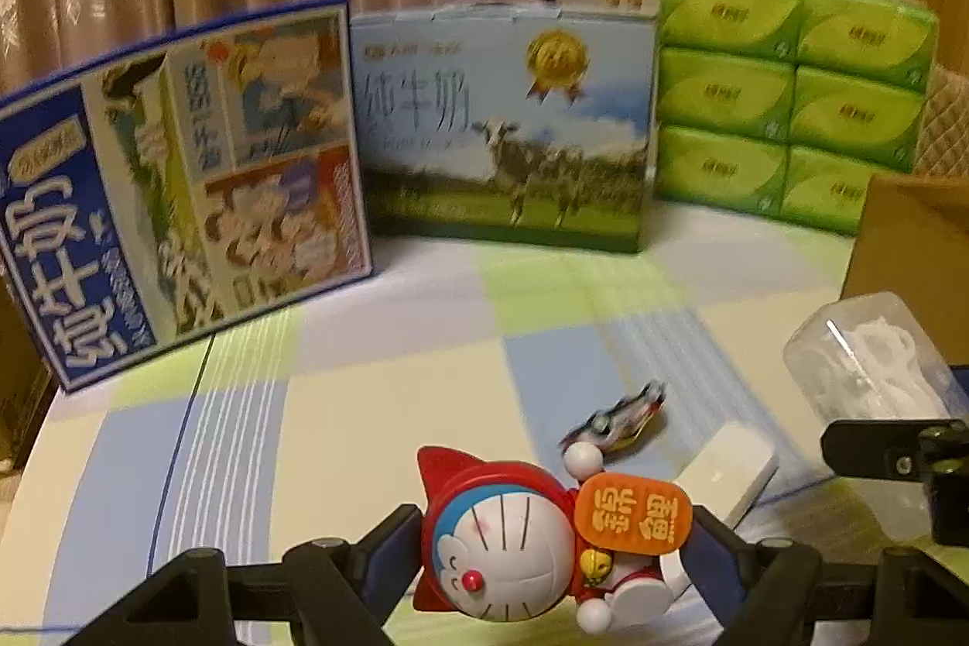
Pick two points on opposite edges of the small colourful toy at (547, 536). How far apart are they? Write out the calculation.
True size ≈ 6.4 cm
Edge pixels: (422, 533), (684, 540)
Size in the image = √((684 − 422)² + (540 − 533)²) = 262 px
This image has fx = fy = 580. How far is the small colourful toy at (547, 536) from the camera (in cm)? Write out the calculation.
Depth = focal length × true size ÷ size in the image = 580 × 6.4 ÷ 262 = 14.2 cm
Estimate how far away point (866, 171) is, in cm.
47.5
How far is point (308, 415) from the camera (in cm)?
32.6
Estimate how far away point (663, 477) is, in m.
0.30
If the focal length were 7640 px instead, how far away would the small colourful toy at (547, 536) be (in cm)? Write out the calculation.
Depth = focal length × true size ÷ size in the image = 7640 × 6.4 ÷ 262 = 186.6 cm
